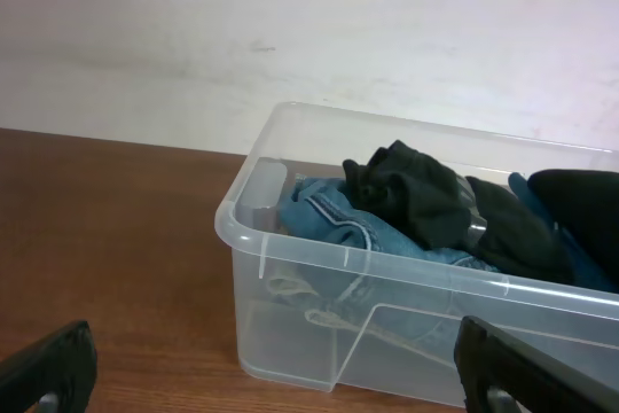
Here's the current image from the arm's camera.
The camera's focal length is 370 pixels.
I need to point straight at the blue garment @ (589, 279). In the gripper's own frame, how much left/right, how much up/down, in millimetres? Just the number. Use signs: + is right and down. 213, 82
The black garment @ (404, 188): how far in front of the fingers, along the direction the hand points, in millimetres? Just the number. 163
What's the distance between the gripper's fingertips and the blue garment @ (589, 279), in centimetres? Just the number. 26.5
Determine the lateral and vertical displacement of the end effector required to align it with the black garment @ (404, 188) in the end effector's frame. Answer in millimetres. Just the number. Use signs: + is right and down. 86, 28
